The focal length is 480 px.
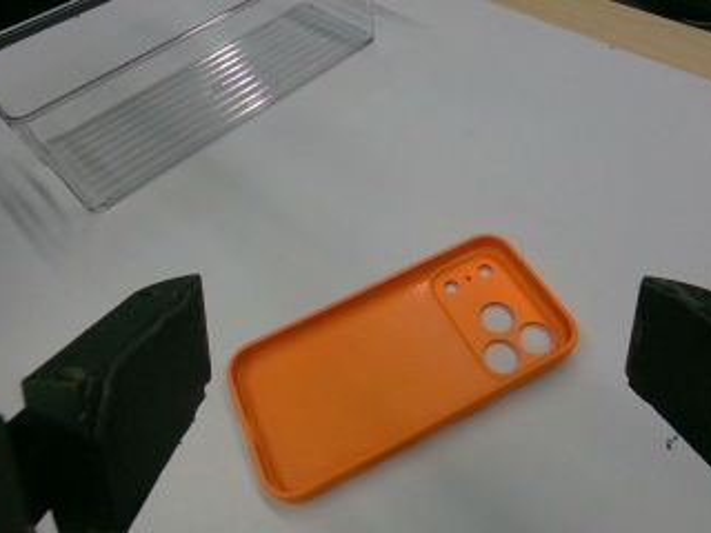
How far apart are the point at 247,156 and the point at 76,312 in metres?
0.14

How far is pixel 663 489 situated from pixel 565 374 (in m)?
0.06

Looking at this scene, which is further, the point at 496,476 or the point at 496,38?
the point at 496,38

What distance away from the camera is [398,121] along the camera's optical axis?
32.6 cm

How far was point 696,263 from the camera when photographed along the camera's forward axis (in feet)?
0.79

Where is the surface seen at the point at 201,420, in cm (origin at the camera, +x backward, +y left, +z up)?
(-22.3, 7.0, -7.0)

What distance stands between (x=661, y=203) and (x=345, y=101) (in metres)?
0.21

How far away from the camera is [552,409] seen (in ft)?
0.68

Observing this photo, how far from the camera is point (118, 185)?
316 mm

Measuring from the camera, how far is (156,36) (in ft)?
1.35

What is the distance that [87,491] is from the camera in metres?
0.06

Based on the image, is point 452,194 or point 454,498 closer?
point 454,498

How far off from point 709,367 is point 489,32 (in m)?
0.37

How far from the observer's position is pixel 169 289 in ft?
0.27

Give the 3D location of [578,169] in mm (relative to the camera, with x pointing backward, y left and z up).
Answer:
(-284, -134, 58)

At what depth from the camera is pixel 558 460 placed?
0.20 metres

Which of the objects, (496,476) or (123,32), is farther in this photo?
(123,32)

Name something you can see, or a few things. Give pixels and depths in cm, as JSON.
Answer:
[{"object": "case", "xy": [405, 360], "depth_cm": 22.7}]
